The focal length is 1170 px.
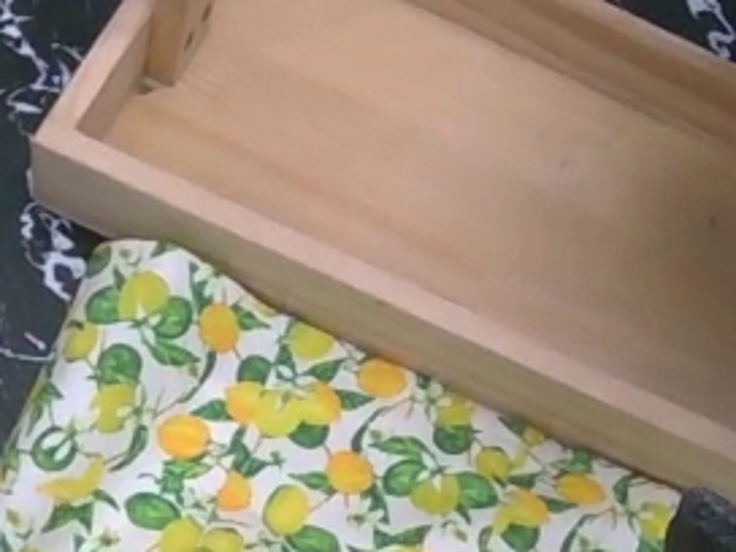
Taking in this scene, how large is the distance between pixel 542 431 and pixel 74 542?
0.225m

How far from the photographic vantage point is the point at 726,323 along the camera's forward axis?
0.626 metres

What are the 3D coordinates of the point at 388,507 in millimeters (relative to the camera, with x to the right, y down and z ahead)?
(9, 104, 519)

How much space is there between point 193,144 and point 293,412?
152mm

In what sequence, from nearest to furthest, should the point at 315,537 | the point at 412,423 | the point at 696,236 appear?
the point at 315,537 → the point at 412,423 → the point at 696,236

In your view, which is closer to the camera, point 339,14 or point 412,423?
point 412,423

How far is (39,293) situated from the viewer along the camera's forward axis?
542 mm

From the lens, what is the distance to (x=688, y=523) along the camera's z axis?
141 millimetres

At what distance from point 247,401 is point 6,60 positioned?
0.223 m

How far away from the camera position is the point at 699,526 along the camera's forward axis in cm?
13.5

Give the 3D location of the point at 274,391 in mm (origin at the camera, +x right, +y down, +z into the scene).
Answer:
(-44, 54, 541)

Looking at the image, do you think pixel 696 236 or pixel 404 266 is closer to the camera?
pixel 404 266

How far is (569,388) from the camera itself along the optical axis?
0.529m

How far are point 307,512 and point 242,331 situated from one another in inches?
3.64

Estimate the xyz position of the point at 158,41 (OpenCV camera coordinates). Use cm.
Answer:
(-10.5, -11.5, 58.9)

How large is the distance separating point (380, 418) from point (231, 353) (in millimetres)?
76

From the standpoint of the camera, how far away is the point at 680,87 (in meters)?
0.668

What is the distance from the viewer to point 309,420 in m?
0.538

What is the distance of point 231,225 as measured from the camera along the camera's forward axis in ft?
1.724

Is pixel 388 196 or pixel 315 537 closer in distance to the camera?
pixel 315 537

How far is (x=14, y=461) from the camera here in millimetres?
478

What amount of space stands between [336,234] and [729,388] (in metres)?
0.218

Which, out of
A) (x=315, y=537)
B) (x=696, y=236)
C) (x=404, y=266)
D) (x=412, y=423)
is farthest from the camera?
(x=696, y=236)
